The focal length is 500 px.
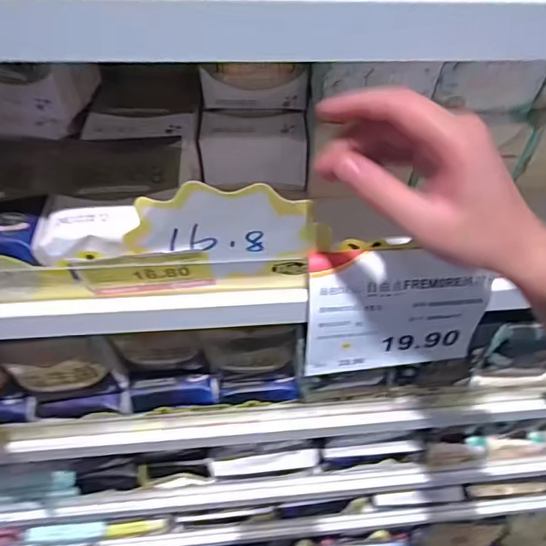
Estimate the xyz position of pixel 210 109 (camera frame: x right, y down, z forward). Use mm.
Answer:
(-53, -144, 440)

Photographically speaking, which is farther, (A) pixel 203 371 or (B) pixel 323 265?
(A) pixel 203 371

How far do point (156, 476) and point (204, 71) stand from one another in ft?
1.936

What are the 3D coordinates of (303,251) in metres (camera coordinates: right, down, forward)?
(0.023, -0.016, 0.357)

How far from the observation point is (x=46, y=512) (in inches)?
31.03

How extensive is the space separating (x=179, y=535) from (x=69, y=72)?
0.903 m

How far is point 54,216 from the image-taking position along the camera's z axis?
0.357 metres

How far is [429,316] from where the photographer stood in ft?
1.256

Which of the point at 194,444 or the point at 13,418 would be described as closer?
the point at 13,418

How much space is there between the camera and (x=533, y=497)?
98.9 cm

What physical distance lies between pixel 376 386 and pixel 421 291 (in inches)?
8.08

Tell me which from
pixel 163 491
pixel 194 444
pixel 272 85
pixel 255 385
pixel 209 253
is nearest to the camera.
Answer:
pixel 209 253

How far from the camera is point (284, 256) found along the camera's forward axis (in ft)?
1.184

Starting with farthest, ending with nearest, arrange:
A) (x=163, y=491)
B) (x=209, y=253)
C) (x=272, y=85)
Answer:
(x=163, y=491)
(x=272, y=85)
(x=209, y=253)

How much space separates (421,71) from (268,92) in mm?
131

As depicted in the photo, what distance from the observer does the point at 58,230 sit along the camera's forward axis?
1.142 ft

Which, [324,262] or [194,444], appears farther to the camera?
[194,444]

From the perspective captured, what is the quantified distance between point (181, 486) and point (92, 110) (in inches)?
22.90

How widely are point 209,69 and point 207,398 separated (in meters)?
0.334

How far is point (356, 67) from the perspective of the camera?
0.352 m

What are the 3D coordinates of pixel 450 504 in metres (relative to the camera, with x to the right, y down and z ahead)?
(0.356, 0.460, 0.997)

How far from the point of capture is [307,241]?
349 mm

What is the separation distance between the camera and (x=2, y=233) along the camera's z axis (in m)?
0.350
